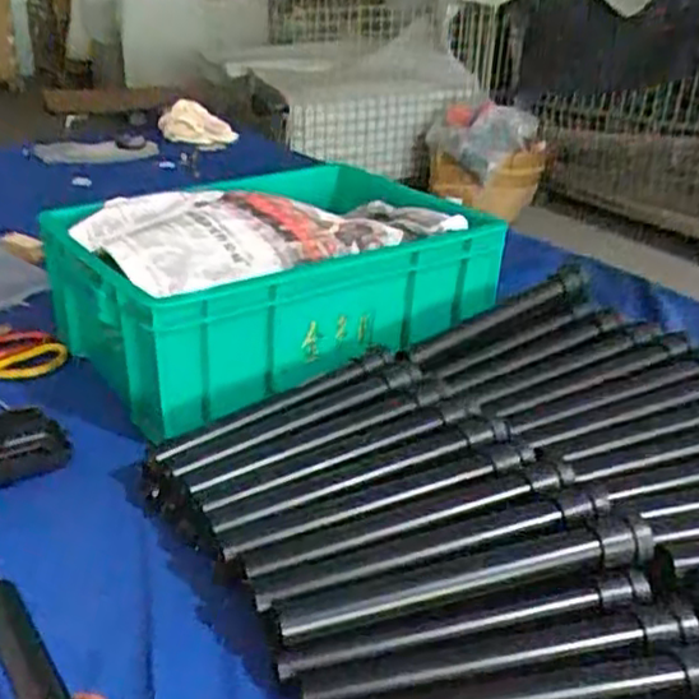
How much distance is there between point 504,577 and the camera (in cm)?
51.8

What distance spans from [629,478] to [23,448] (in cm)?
47.8

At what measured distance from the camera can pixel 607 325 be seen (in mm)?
841

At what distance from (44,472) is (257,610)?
0.257 meters

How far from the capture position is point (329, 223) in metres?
0.820

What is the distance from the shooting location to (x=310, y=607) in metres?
0.486

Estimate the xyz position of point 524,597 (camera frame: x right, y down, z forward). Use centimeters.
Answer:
(10.9, 15.6, 51.6)

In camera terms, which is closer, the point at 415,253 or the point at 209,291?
the point at 209,291

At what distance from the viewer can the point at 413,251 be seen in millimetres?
764

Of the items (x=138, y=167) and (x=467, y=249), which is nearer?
(x=467, y=249)

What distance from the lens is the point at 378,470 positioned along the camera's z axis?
60.8 centimetres

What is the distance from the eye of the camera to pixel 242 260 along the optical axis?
72.9 cm

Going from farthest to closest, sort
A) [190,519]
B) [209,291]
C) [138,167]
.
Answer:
1. [138,167]
2. [209,291]
3. [190,519]

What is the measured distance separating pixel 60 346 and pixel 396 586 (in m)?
0.496

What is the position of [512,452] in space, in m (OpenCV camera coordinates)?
(0.120, 0.077, 0.621)

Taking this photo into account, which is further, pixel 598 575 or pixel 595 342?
pixel 595 342

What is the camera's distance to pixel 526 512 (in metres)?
0.558

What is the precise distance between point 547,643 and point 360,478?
17.2 centimetres

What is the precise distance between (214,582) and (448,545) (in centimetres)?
15.7

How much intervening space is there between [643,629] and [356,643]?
0.174 m

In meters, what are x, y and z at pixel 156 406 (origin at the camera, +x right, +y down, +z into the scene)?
(-0.165, 0.048, 0.681)

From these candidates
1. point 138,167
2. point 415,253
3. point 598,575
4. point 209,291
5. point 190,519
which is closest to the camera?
point 598,575

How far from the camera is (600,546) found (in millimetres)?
533
